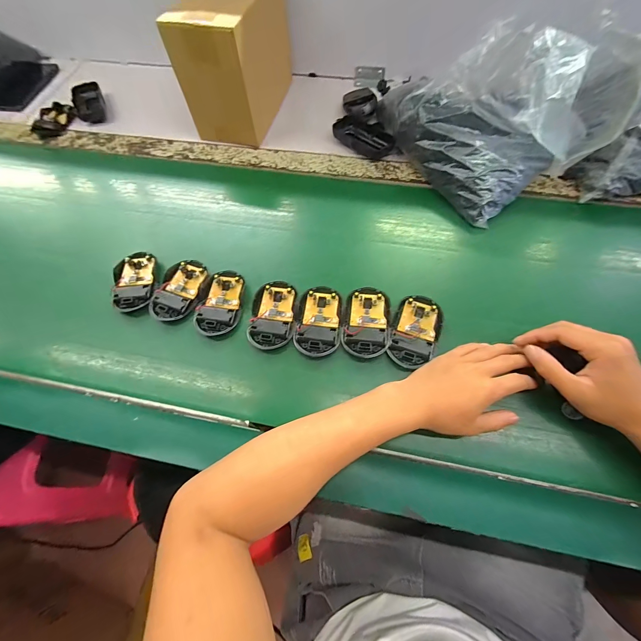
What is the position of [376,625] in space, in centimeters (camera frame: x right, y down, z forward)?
(6.9, 37.3, 36.6)

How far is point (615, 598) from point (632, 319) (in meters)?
0.568

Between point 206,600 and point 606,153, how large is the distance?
69.4 cm

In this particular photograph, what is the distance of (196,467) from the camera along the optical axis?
32.0cm

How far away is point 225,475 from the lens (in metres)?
0.269

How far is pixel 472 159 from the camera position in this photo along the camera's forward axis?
0.419 m

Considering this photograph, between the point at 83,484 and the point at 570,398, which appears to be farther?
the point at 83,484

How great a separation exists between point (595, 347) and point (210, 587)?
386 mm

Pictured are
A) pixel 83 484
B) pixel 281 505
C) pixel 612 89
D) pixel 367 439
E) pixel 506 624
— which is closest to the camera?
pixel 281 505

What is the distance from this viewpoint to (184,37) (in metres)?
0.419

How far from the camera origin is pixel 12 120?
23.55 inches

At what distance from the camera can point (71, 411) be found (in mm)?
355

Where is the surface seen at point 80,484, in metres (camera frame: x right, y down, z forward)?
(-0.637, 0.435, 0.795)

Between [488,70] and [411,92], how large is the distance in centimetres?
11.0

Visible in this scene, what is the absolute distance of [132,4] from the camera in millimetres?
993

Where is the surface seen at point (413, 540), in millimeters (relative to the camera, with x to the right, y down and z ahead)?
(139, 328, 446)

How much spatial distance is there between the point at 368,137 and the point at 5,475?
3.280 ft

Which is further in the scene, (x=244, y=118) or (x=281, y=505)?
(x=244, y=118)

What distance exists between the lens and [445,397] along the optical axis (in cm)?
29.6

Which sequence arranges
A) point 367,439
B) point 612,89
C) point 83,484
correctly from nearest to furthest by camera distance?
point 367,439
point 612,89
point 83,484

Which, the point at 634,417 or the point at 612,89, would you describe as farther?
the point at 612,89

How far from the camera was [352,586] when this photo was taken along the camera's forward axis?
0.413 metres

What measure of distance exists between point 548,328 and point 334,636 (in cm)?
45.7
